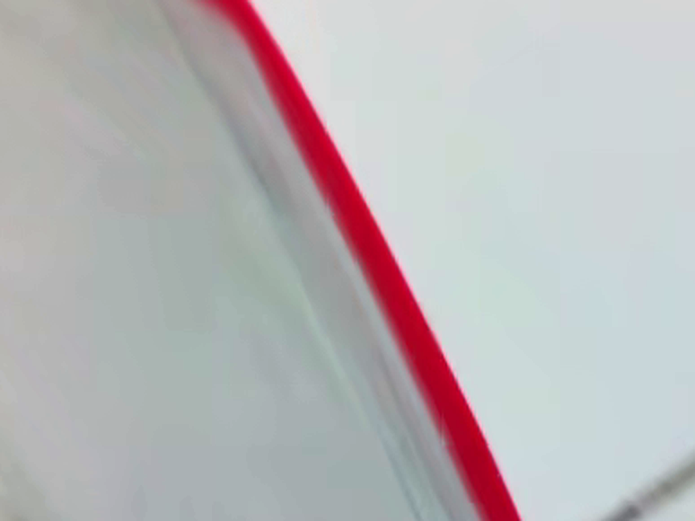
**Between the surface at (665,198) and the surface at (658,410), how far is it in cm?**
6.7 centimeters

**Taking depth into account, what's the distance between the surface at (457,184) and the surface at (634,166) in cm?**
5.6 centimeters

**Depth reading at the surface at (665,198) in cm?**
33.2 centimeters

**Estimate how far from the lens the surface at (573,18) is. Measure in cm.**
33.6 centimeters

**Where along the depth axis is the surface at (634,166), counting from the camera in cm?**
33.5 centimeters

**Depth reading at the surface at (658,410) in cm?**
34.2 centimeters

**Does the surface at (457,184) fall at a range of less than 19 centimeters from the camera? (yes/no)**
no

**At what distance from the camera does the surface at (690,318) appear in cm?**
33.3 centimeters

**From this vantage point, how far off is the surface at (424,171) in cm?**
35.8 centimeters

